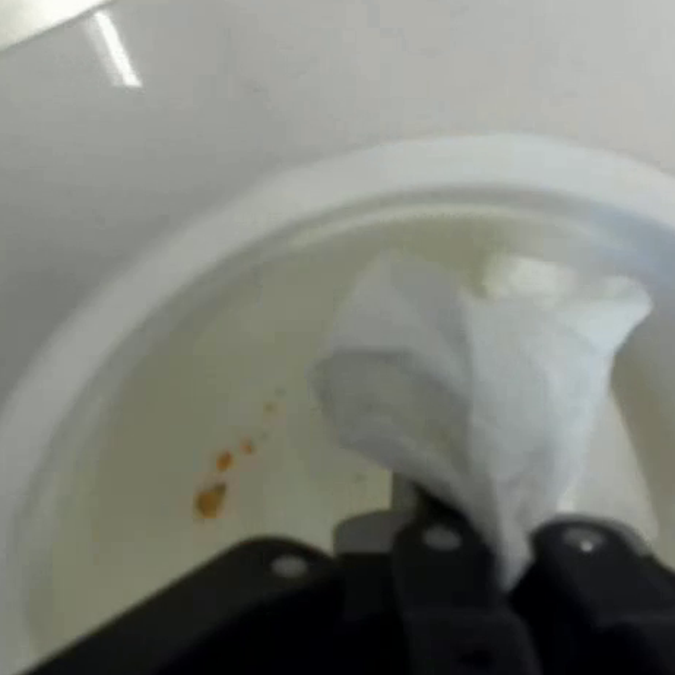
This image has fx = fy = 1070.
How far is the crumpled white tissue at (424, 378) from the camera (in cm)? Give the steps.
True span ≈ 3.8 cm
Endpoints: (328, 341), (592, 443)
Span in pixels = √((592 − 328)² + (443 − 341)²) = 283 px
Depth = focal length × true span / span in pixels = 1070 × 3.8 / 283 = 14.4 cm
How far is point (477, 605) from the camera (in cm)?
11.5
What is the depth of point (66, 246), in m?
0.204
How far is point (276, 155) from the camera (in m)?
0.205
